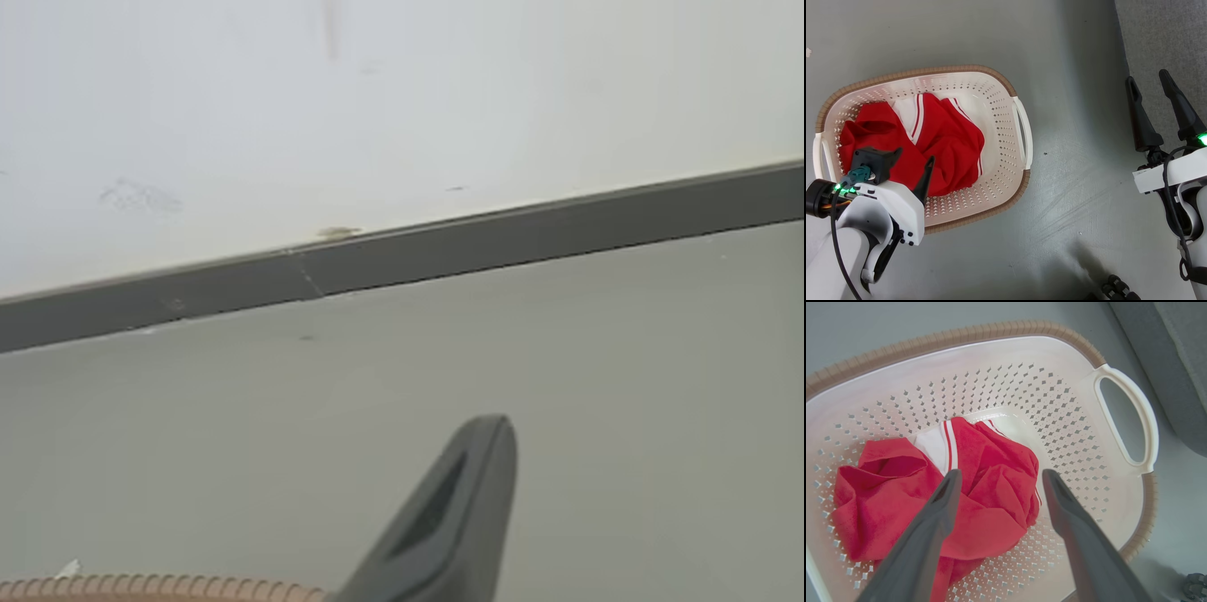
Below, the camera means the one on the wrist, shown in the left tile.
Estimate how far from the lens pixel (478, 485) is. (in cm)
9.4 centimetres
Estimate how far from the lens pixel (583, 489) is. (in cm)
45.5 centimetres
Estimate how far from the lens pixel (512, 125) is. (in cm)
50.2 centimetres
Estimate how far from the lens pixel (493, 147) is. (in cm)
51.5 centimetres
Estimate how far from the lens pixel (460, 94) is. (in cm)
49.2 centimetres
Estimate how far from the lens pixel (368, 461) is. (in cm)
52.4 centimetres
